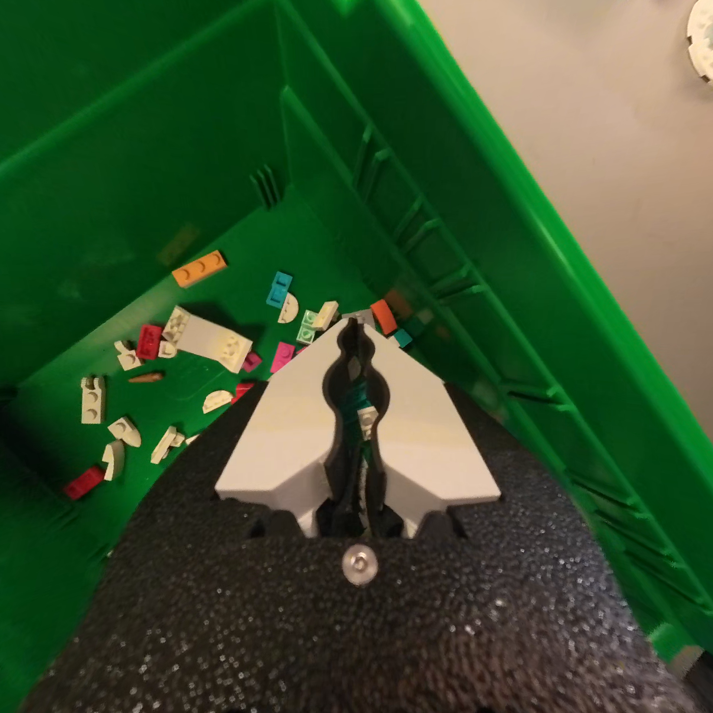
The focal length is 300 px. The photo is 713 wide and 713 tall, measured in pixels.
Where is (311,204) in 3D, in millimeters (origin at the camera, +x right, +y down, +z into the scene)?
(-22, -76, 149)

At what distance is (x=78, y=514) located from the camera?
14.4 centimetres

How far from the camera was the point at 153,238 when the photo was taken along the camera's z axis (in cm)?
12.0

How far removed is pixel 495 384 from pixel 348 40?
0.113 metres

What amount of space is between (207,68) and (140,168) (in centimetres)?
3.5

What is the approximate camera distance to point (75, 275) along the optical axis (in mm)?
109

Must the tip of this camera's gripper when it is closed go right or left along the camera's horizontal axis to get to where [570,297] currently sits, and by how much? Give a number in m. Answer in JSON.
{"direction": "right", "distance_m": 0.048}

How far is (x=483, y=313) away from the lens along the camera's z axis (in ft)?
0.315

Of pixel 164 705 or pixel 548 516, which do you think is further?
pixel 548 516

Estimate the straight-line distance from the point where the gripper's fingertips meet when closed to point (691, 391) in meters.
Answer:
0.220

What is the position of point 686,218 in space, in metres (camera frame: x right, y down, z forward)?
(0.203, -0.085, 0.184)

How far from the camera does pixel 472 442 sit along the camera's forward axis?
76 mm

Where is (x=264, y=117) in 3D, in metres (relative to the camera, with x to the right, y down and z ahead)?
(-0.033, -0.085, 0.106)

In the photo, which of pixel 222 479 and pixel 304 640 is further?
pixel 222 479

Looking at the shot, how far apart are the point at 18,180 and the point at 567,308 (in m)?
0.138

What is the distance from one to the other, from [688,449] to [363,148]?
113mm

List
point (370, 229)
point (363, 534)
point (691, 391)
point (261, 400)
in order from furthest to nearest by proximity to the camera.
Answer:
point (691, 391), point (363, 534), point (370, 229), point (261, 400)

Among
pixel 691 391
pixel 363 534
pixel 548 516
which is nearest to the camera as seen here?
pixel 548 516

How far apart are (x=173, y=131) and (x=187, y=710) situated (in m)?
0.128

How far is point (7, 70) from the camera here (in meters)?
0.059

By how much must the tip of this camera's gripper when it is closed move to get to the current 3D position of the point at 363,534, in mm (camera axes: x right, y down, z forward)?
(3, 110, 7)

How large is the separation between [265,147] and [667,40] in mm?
249

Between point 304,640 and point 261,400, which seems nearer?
point 304,640

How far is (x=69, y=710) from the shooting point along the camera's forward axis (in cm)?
3.7

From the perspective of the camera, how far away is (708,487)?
7.2 centimetres

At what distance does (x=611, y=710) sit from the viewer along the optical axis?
3.7 centimetres

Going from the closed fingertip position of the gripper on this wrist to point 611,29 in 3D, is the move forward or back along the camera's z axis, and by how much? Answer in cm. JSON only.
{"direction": "forward", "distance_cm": 2.0}
